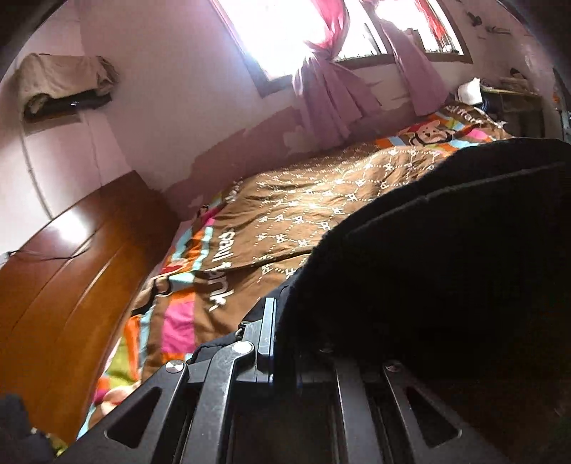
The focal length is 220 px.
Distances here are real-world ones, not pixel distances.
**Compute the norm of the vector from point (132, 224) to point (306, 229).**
90.9 centimetres

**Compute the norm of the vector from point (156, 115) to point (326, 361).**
147.0 centimetres

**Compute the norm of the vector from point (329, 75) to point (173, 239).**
129.5 centimetres

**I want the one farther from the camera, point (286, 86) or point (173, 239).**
point (173, 239)

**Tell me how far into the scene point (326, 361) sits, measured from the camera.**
7.1 centimetres

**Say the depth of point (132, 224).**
92.2 centimetres

